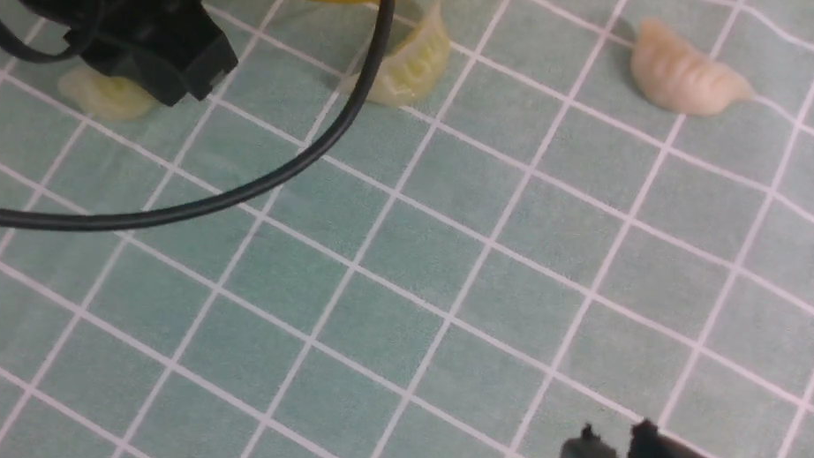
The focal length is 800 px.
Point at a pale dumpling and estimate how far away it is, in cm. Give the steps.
Pixel: (689, 83)
Opposite edges: (635, 47), (725, 108)
Size in pixels = √((725 − 635)² + (108 − 47)²) = 109 px
Real size ≈ 4.8 cm
Depth = focal length × real size ÷ size in pixels = 800 × 4.8 ÷ 109 = 35.2 cm
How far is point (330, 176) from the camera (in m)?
0.372
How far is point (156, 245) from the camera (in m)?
0.367
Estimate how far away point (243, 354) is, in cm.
35.3
